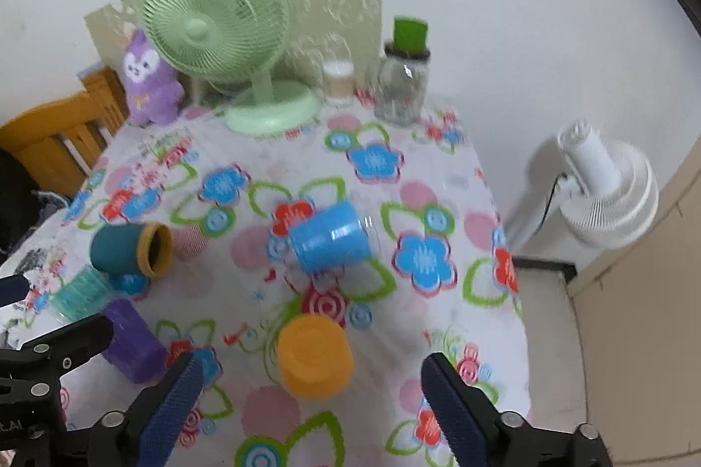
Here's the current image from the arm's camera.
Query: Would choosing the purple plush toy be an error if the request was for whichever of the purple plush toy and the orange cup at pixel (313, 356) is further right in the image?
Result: yes
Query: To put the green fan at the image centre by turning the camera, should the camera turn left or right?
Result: left
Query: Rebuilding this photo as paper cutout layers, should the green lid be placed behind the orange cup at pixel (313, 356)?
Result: yes
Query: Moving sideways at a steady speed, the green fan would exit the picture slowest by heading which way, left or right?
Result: right
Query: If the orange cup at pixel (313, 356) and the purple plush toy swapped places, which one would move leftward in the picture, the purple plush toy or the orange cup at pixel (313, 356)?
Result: the orange cup
